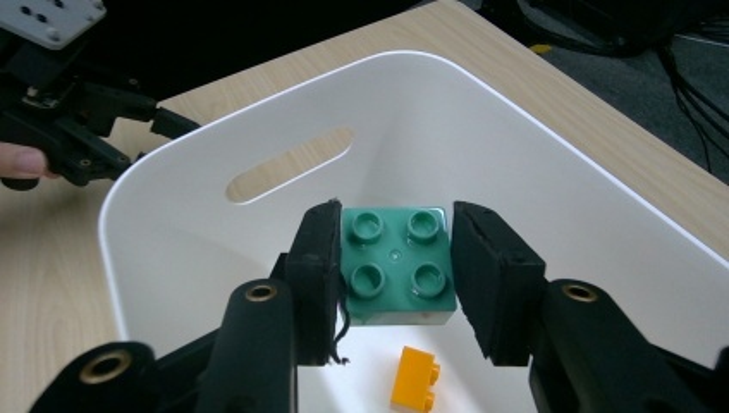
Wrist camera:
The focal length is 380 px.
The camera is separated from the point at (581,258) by 18.2 centimeters.
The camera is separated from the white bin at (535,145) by 17.3 centimeters.
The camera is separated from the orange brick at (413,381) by 21.3 centimeters.
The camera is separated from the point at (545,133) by 16.5 centimeters.
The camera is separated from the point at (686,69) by 135.3 centimeters.
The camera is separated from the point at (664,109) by 124.4 centimeters.
